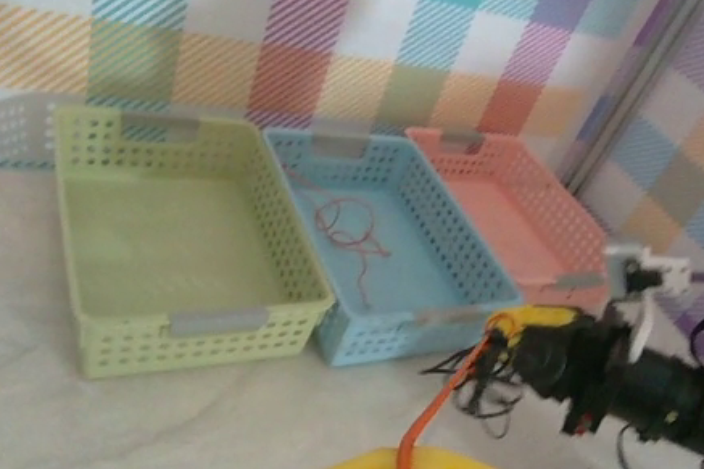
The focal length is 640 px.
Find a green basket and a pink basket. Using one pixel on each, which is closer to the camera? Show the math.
Green basket: pixel (194, 268), depth ≈ 63.5 cm
Pink basket: pixel (548, 240), depth ≈ 90.2 cm
Depths: 63.5 < 90.2
Answer: green basket
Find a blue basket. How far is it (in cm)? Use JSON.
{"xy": [434, 292], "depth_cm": 73.9}
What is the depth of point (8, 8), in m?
0.580
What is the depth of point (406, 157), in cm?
82.1
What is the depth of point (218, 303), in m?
0.611
